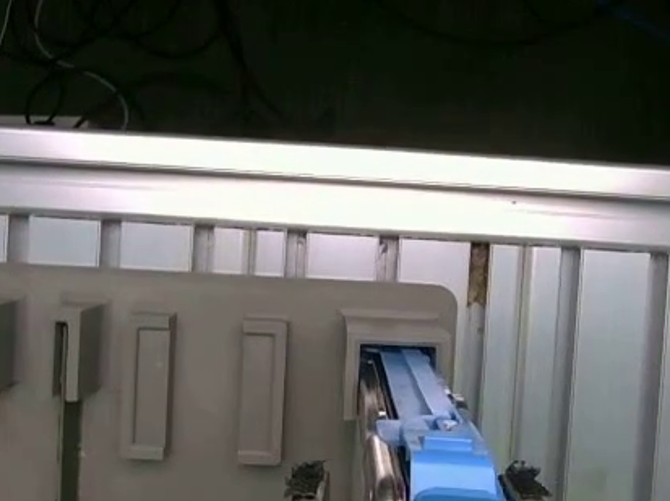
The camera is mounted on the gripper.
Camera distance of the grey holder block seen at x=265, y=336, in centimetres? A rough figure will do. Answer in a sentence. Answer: The estimated depth of the grey holder block seen at x=265, y=336 from the camera is 26 centimetres.
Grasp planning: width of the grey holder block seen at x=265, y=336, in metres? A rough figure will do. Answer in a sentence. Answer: The estimated width of the grey holder block seen at x=265, y=336 is 0.02 metres.
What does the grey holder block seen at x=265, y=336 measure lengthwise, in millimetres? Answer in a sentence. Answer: Based on the photo, the length of the grey holder block seen at x=265, y=336 is estimated at 59 millimetres.
